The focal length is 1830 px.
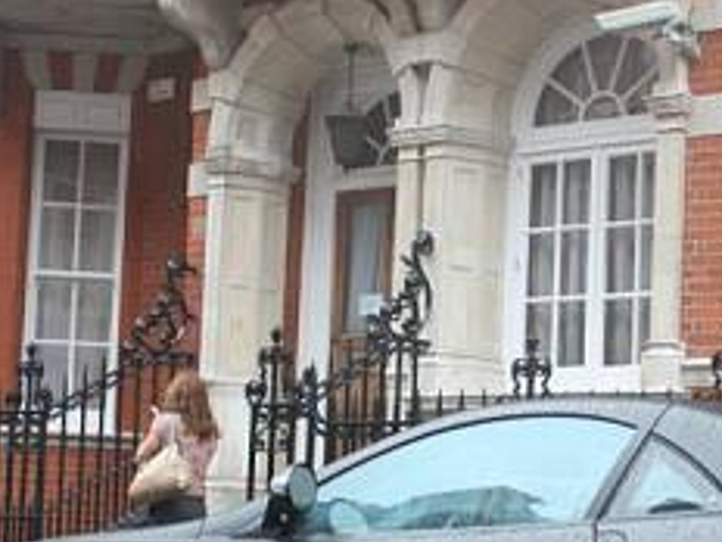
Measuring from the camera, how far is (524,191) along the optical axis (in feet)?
44.1

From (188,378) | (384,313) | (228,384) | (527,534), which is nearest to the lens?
(527,534)

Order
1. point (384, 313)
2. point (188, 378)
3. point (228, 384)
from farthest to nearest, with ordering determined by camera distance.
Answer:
point (228, 384)
point (384, 313)
point (188, 378)

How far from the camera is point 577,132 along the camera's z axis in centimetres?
1322

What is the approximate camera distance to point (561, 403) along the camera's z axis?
5.26 m

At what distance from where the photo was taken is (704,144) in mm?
11590

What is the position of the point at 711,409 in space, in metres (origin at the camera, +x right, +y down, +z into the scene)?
(0.96, 0.38, 4.95)

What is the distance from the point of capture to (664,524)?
182 inches

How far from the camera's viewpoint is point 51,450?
14686mm

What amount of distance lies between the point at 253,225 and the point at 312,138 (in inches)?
38.2

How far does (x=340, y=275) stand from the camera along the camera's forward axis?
49.0 feet

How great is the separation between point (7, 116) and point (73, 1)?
1595 millimetres

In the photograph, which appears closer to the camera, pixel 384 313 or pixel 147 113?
pixel 384 313

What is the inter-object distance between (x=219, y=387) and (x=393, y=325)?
67.1 inches

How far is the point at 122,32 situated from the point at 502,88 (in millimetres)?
3911

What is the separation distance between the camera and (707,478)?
471 cm

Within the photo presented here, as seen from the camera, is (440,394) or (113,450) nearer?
(440,394)

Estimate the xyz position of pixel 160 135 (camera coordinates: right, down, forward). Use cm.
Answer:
(-173, -116, 1614)

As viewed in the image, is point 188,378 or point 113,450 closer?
point 188,378

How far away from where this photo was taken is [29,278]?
16.2 m

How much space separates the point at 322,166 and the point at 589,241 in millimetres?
2923

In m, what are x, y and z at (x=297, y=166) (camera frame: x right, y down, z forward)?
(-0.51, -0.84, 15.07)

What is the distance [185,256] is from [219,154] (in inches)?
48.7
